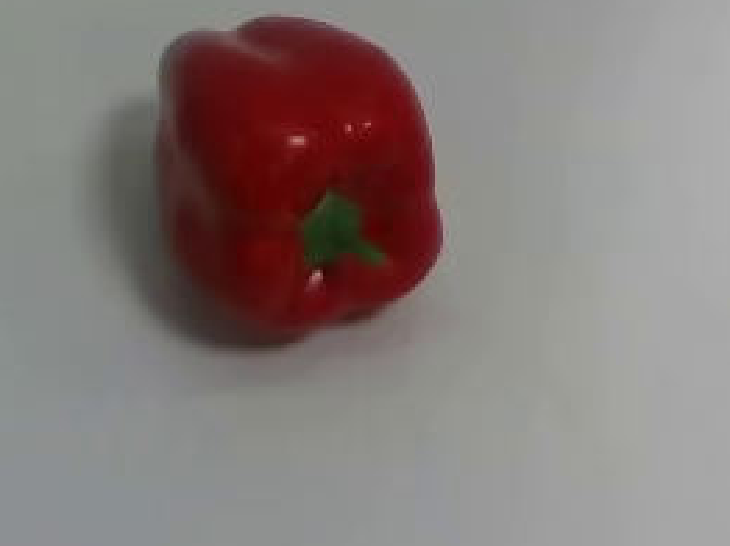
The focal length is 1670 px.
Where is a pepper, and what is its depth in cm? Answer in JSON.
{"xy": [296, 165], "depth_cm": 41.3}
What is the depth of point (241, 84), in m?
0.427
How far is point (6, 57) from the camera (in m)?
0.512
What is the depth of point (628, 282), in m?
0.466
